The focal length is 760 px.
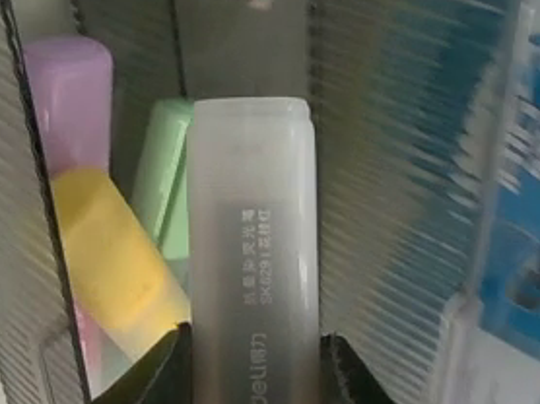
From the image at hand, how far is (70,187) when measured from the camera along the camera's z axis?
0.17 metres

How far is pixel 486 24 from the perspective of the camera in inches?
6.41

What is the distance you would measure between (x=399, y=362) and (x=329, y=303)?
26mm

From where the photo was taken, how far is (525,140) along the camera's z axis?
16.8cm

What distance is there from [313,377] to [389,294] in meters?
0.06

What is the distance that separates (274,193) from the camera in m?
0.14

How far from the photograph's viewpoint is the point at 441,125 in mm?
175

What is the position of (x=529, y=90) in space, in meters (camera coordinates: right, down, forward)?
(0.056, -0.024, 0.165)

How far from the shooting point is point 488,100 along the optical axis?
0.552ft

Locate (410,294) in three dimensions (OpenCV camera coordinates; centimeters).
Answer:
(3.5, 2.3, 19.0)

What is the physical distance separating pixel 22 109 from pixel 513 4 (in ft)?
0.33

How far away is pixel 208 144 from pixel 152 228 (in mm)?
79

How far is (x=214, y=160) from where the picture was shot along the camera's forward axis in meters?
0.14

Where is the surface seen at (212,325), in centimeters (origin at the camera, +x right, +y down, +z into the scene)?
(-1.0, 2.3, 13.9)

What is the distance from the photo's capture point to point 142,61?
0.23m

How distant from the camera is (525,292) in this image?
0.680 feet
